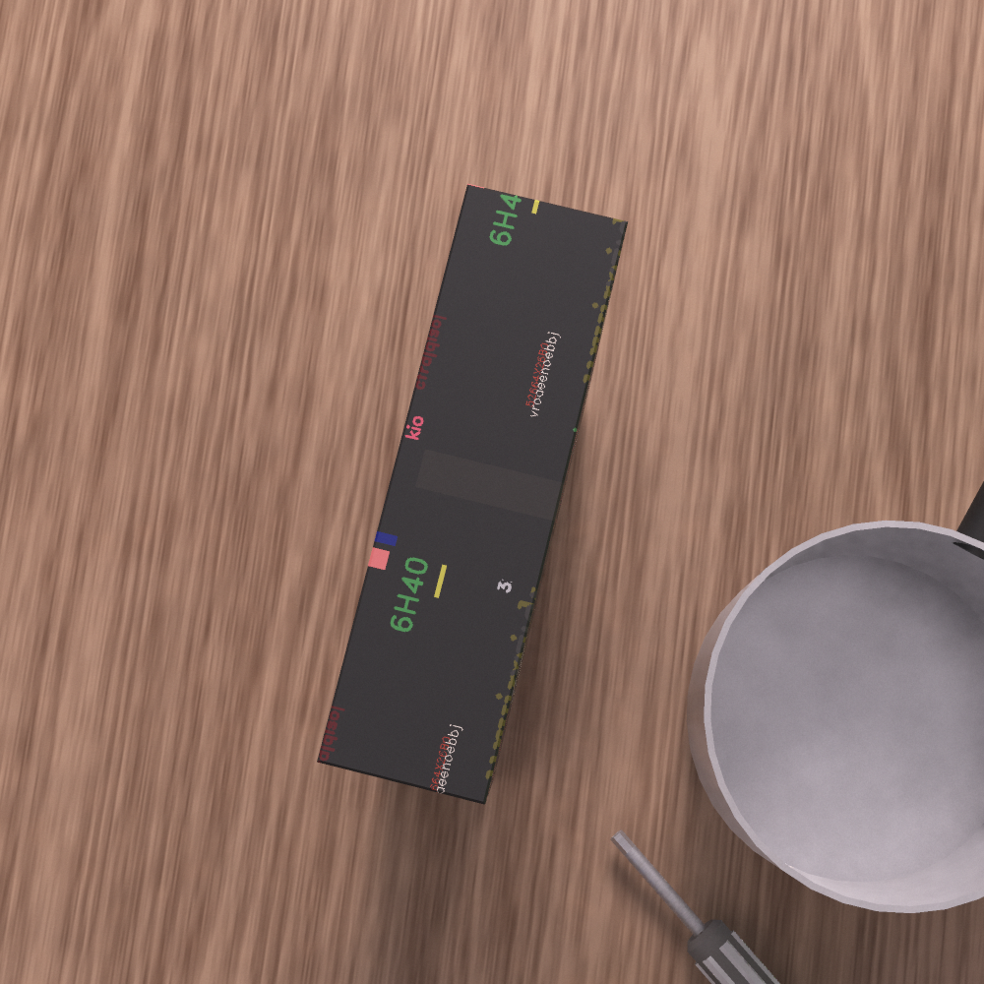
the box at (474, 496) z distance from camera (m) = 0.533
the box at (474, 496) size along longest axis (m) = 0.193
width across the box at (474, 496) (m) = 0.054
